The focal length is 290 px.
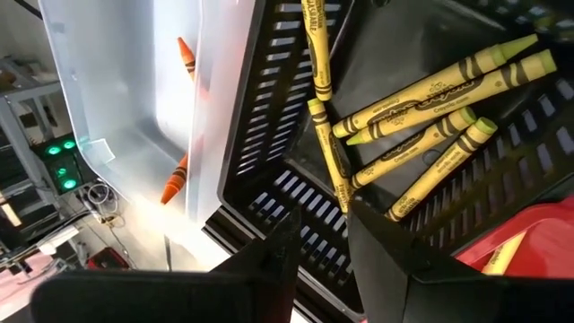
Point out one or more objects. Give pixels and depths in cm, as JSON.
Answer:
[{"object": "black slatted bin", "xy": [377, 73], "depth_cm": 14.1}]

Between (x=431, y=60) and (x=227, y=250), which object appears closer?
(x=431, y=60)

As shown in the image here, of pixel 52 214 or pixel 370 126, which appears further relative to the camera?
pixel 52 214

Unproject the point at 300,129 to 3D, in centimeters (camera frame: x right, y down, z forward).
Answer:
(0.7, -2.2, 18.2)

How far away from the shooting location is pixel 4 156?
245.6cm

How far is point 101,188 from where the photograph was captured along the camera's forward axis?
124.64 inches

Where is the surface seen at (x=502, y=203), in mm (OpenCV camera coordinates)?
(69, 13, 94)

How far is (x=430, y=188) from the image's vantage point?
0.15 metres

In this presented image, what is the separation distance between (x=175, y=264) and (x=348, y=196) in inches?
134.47

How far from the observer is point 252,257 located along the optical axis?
6.2cm

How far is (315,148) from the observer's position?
0.18 m

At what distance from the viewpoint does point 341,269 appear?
167 mm

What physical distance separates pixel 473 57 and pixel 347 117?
0.204 ft

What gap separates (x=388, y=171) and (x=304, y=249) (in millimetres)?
66

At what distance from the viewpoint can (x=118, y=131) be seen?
0.25 metres

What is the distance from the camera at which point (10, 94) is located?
2.30m

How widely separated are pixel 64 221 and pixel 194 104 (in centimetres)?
434.5

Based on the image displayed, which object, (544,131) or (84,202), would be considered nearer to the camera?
(544,131)
